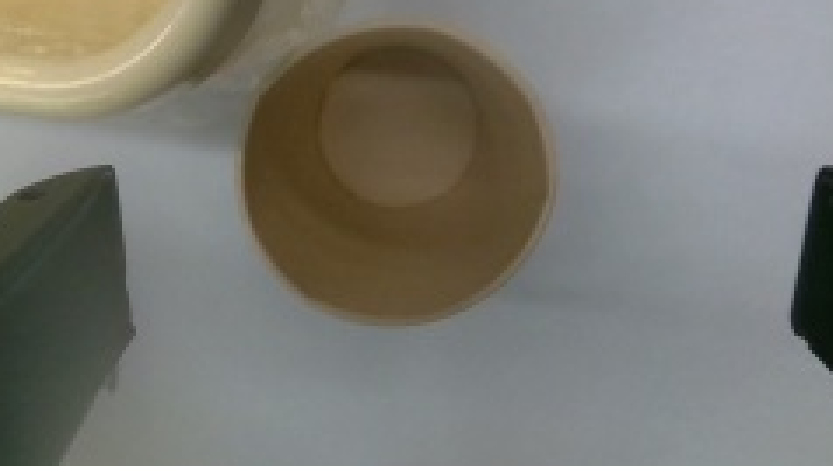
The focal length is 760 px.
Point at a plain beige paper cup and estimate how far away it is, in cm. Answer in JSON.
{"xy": [400, 173], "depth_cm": 25.2}
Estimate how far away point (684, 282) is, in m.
0.260
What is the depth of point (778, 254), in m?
0.258
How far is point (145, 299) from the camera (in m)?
0.264
